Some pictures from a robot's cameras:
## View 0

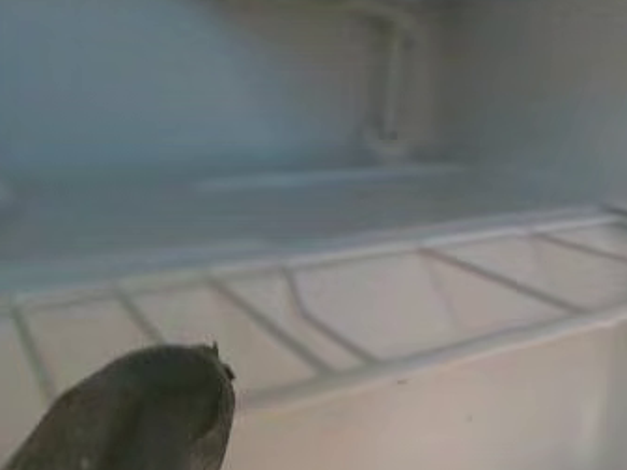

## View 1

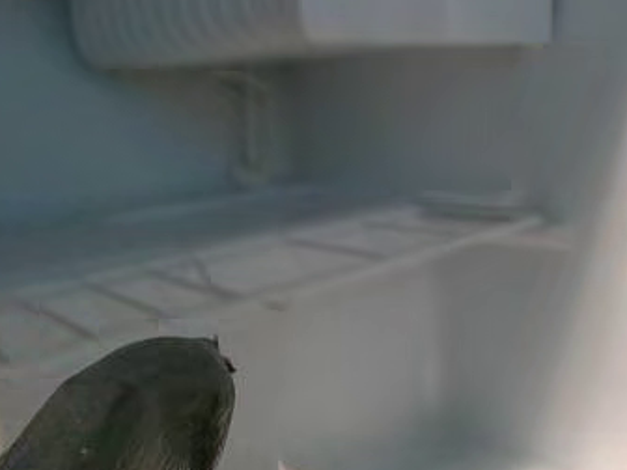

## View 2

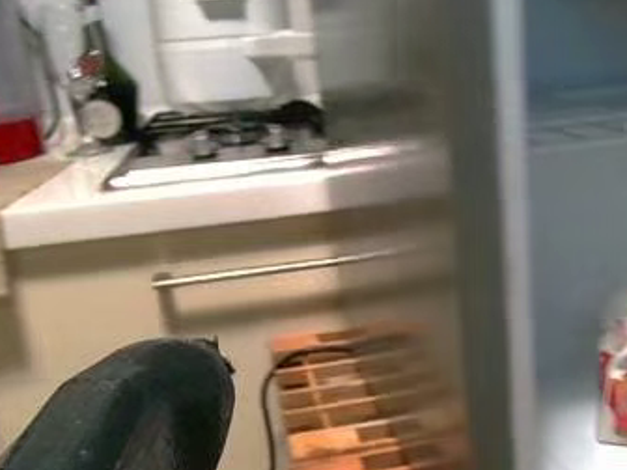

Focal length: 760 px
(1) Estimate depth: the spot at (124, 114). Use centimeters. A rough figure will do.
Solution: Around 114cm.
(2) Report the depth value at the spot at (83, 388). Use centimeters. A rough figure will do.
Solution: It's roughly 8cm from the lens.
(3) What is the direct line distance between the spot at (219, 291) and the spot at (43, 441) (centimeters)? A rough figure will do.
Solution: Roughly 73cm in a straight line.
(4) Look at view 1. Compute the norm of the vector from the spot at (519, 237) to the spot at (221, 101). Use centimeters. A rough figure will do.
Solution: About 24cm apart.
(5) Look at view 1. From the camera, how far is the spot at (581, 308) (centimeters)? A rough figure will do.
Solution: Looks like 44cm.
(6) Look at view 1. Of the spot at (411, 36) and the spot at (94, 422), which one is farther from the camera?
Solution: the spot at (411, 36)
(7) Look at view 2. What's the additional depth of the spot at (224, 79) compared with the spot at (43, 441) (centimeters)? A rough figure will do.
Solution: About 93cm.
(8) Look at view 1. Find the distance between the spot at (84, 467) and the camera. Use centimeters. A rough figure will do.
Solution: About 7cm from the camera.
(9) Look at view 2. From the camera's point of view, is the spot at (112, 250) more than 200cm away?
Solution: no
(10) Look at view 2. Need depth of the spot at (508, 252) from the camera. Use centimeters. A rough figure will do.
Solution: Close to 34cm.
